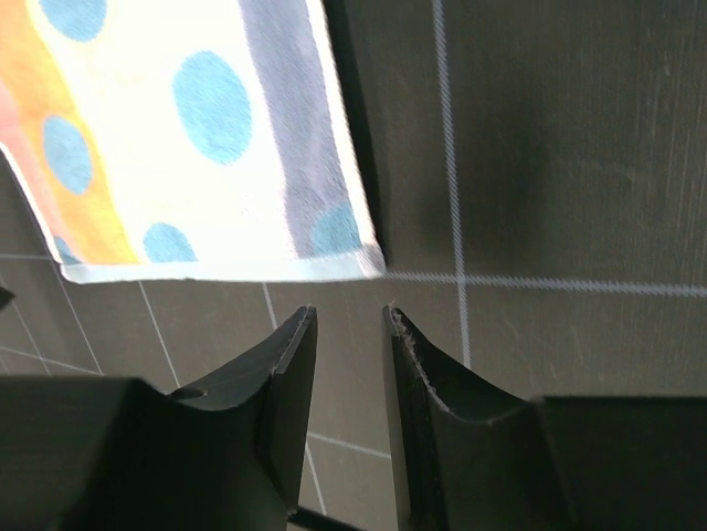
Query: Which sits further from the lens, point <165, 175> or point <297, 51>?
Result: Point <165, 175>
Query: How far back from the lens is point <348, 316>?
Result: 0.205m
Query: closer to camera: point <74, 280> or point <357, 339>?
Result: Point <357, 339>
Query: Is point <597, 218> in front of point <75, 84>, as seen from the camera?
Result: Yes
